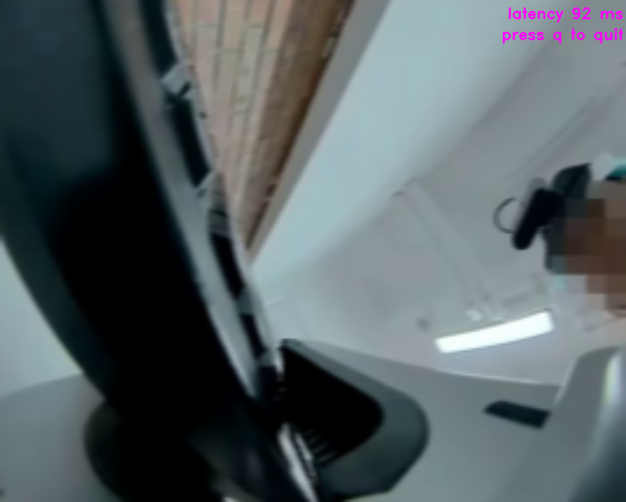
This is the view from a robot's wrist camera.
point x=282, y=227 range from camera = 1.29 metres.
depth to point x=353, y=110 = 0.67 metres.
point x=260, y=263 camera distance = 1.77 metres.
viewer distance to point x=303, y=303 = 3.17 metres.
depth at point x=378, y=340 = 3.34 metres.
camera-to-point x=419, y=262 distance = 2.52 metres.
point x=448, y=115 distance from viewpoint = 1.15 metres.
